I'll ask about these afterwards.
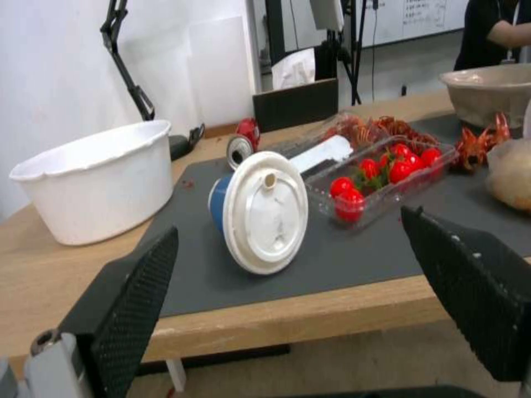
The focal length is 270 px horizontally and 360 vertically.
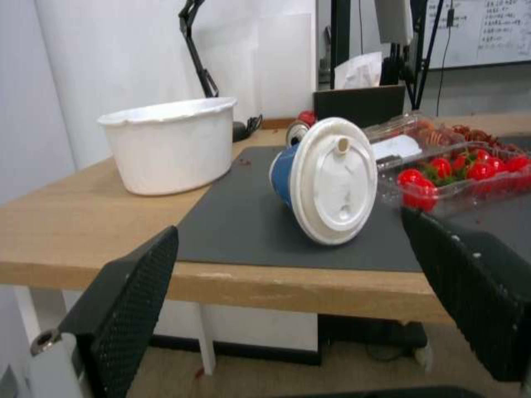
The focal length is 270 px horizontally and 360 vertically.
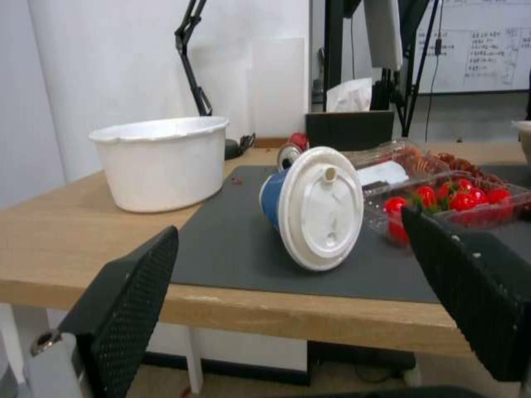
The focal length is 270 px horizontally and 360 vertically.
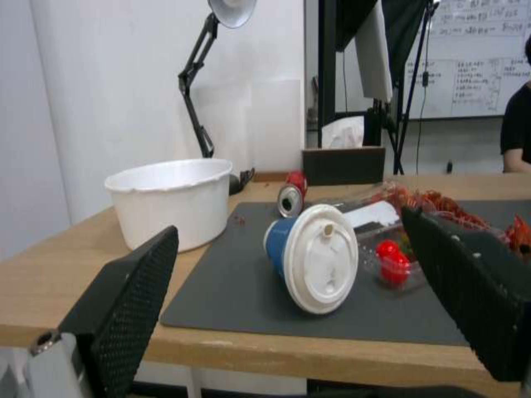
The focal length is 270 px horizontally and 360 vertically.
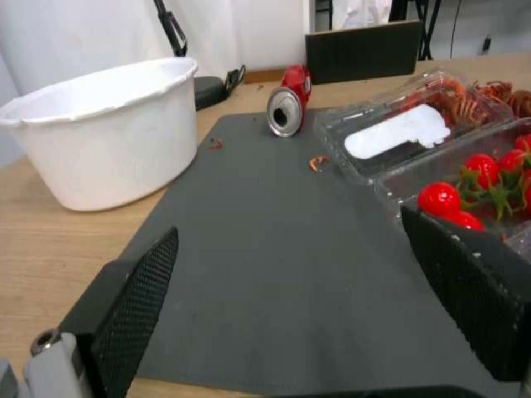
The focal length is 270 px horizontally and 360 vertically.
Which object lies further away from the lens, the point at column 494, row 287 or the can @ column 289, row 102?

The can @ column 289, row 102

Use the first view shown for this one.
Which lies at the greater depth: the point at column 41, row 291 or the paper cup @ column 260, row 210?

The point at column 41, row 291

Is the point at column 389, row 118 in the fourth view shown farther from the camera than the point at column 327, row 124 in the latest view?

Yep

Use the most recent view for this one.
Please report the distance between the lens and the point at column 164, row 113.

0.295 m

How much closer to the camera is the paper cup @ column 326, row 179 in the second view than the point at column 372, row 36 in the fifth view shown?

0.304 m

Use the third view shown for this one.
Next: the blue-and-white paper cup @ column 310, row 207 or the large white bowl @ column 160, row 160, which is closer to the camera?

The blue-and-white paper cup

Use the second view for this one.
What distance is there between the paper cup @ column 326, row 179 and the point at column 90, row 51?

0.978 m

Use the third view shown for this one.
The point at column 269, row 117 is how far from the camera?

0.798 m

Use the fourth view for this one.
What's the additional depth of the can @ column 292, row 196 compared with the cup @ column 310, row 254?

0.274 m

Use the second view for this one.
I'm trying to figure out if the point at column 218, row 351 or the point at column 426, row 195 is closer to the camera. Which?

The point at column 426, row 195

